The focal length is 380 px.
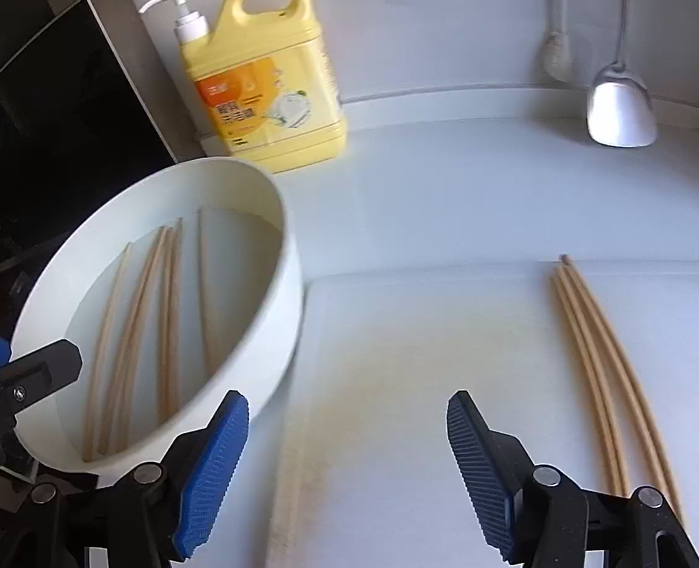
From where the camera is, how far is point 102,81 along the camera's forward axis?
1.007ft

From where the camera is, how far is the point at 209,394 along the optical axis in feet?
0.561

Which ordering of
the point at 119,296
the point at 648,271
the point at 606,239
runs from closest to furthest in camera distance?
the point at 648,271
the point at 606,239
the point at 119,296

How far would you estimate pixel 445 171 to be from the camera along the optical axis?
1.170ft

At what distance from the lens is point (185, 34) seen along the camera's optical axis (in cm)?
28.5

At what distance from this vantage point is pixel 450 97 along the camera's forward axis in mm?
403

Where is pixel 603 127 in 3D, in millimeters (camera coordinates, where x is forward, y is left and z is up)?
(325, -278, 179)

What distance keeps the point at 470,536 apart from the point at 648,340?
0.174 metres

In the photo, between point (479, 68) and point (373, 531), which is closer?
point (373, 531)

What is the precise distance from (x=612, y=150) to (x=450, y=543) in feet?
1.387

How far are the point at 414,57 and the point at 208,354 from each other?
0.378m

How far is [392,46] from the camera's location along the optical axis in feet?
1.213

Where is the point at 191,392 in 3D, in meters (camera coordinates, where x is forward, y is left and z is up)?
(0.236, 0.108, -0.072)

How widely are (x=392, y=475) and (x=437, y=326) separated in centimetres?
10.0

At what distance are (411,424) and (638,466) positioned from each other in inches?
5.65

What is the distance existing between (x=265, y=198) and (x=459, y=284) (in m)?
0.167

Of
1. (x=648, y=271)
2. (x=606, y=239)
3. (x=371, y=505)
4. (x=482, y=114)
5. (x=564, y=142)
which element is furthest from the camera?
(x=482, y=114)

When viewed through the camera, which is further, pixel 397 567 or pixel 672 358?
pixel 672 358

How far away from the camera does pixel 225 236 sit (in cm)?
33.0

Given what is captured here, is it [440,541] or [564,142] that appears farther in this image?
[564,142]

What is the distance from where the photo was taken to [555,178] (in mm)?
323

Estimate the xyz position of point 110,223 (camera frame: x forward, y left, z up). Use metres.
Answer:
(0.339, 0.250, 0.068)

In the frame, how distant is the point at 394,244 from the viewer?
307 millimetres
